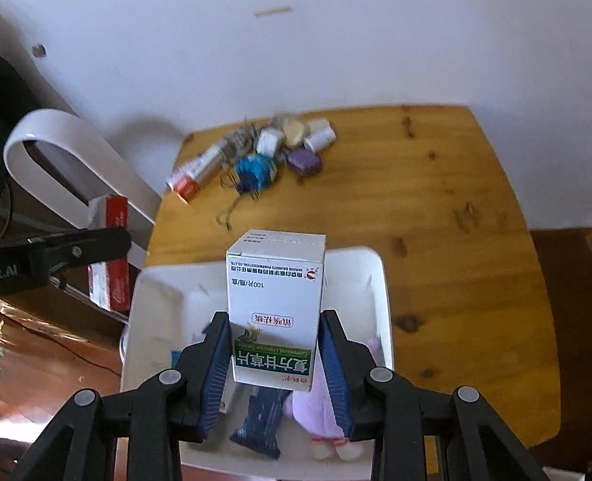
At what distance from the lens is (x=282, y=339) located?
4.13 inches

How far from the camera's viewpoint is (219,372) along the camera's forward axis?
3.49 inches

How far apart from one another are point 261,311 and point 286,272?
0.02m

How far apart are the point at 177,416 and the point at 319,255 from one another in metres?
0.07

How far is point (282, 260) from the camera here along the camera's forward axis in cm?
9.8

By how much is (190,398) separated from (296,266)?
0.05 metres

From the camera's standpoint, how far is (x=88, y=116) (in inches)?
24.52

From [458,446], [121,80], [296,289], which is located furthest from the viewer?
[121,80]

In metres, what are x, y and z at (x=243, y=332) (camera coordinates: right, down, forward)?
(-0.019, 0.035, 0.107)

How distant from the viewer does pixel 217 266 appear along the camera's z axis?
0.39 meters

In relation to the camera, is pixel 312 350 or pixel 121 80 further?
pixel 121 80

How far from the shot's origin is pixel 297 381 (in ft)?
0.36

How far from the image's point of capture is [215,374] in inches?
3.34

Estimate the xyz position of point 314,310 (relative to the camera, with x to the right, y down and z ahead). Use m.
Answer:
(0.007, 0.024, 0.101)

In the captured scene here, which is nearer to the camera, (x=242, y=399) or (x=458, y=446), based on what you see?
(x=458, y=446)

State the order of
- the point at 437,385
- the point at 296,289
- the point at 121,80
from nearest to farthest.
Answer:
the point at 296,289, the point at 437,385, the point at 121,80

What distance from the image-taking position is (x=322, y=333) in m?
0.11

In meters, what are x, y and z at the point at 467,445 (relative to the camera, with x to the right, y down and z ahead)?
(0.042, 0.049, 0.049)

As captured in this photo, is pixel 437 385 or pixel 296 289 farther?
pixel 437 385

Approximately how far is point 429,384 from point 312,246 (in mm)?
334

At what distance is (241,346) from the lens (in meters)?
0.11

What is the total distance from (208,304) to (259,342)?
31.9 centimetres

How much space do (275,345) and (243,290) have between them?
0.080 feet
